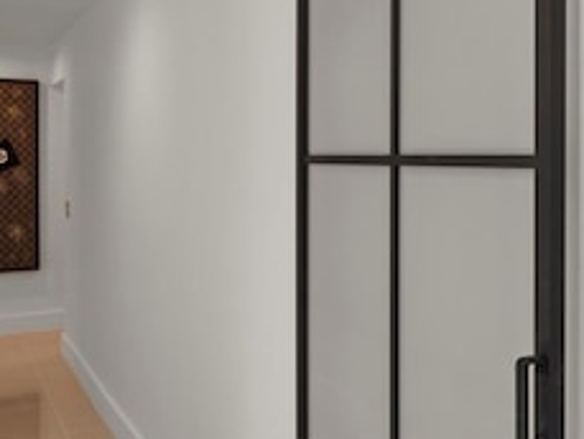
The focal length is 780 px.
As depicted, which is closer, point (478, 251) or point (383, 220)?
point (478, 251)

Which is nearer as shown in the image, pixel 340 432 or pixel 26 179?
pixel 340 432

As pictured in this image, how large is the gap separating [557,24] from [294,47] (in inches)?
43.8

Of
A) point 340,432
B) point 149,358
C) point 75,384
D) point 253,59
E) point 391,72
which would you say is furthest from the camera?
point 75,384

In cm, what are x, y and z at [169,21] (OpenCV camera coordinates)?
(-48, -82, 336)

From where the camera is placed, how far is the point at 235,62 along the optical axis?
2.59 metres

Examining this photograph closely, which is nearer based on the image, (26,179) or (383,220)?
(383,220)

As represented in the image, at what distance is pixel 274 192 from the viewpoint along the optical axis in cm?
229

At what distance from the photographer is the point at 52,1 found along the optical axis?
4.98 meters

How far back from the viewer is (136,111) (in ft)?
13.0

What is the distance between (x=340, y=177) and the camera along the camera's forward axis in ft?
6.01

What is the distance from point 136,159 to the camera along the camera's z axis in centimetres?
399

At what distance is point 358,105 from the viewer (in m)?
1.74

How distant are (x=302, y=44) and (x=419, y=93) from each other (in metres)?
0.55

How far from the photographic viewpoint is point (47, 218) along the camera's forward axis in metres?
7.32

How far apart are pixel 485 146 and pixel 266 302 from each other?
121 cm

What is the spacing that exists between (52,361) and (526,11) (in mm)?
5618

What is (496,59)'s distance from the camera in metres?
1.26

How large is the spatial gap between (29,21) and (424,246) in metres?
4.86

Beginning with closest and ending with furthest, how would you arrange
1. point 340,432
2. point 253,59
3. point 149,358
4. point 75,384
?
point 340,432 < point 253,59 < point 149,358 < point 75,384

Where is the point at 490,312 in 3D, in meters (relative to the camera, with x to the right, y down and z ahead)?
(0.34, 0.16, 1.31)

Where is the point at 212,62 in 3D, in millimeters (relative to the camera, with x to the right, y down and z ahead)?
(-256, -550, 2811)

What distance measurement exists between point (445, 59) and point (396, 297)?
49cm
